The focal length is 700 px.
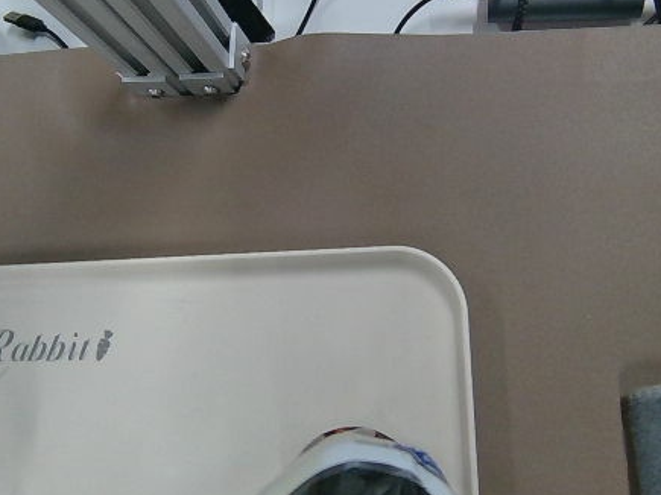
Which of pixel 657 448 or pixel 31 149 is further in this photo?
pixel 31 149

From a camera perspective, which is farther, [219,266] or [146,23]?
[219,266]

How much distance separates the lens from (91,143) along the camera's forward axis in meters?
0.404

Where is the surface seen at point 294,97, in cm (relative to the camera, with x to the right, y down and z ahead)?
(-2.0, -8.3, 38.6)

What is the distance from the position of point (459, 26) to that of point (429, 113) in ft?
0.459

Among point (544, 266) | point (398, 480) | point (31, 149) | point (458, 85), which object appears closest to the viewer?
point (398, 480)

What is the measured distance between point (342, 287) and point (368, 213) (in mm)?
41

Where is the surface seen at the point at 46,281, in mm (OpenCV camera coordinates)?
(-162, 19, 394)

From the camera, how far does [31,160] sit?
16.15 inches

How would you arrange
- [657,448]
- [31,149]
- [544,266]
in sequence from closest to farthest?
[657,448] → [544,266] → [31,149]

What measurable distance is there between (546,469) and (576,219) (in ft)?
0.394

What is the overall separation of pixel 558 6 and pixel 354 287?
0.234 meters

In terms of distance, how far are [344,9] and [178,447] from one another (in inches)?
12.50

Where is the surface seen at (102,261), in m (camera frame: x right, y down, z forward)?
(-0.126, 0.008, 0.384)

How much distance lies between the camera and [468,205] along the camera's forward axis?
1.181 ft

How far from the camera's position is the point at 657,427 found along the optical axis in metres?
0.314

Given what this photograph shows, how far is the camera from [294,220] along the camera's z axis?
375 mm

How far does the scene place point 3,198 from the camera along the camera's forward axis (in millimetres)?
410

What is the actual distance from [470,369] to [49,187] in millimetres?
258

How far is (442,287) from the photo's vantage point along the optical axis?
351 mm

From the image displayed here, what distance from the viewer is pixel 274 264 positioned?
372 millimetres

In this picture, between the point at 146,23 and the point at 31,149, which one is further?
the point at 31,149

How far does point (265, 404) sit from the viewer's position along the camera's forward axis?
36.0 centimetres
